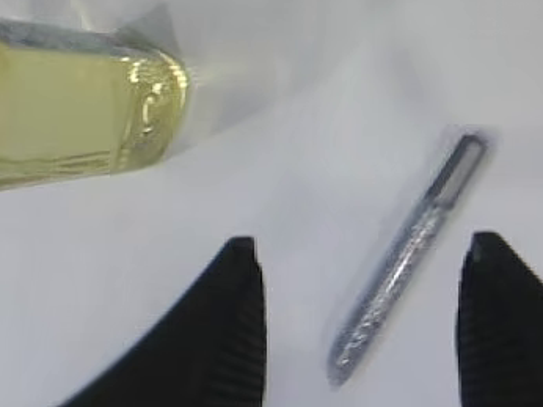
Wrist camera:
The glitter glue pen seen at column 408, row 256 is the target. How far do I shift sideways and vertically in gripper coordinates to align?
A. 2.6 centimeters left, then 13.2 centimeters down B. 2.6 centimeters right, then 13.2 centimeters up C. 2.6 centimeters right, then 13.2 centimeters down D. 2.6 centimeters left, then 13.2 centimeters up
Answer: C.
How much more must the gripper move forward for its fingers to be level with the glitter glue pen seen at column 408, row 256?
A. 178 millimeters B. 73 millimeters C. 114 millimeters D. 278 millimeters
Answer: A.
